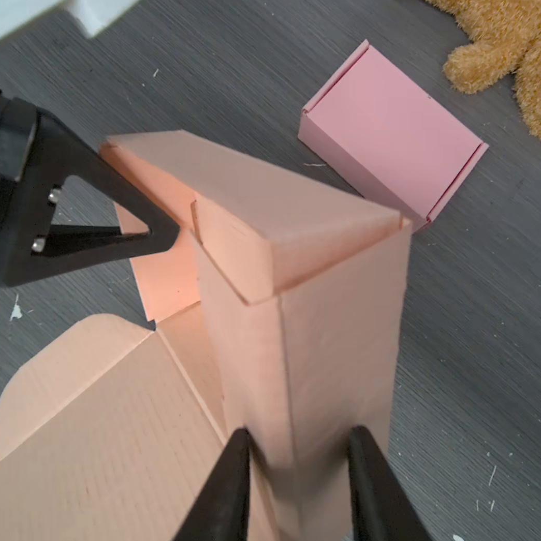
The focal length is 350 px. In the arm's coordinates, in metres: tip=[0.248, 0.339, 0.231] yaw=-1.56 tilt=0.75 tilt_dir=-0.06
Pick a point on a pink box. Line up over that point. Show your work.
Pink box: pixel (394, 143)
Spot straight below the gripper: (297, 443)
Offset right in the image: about 0.102 m
Offset up in the image: about 0.198 m
Image right, in the arm's axes = (cos(yaw), sin(yaw)) = (cos(-1.56), sin(-1.56)) = (0.011, -1.000)
Image up, in the arm's axes = (-sin(yaw), cos(yaw)) = (1.000, 0.011)
Move = offset right * image right + offset up * image up = 0.102 * (0.011, -1.000) + 0.198 * (1.000, 0.011) = (0.199, -0.100) m
Target = tip + move = (0.248, 0.339) + (0.199, -0.100) = (0.447, 0.239) m
Distance to move = sqrt(0.199^2 + (-0.100)^2) = 0.223 m
Lined up to begin with (within 0.02 m)? 0.223 >= 0.02, so no
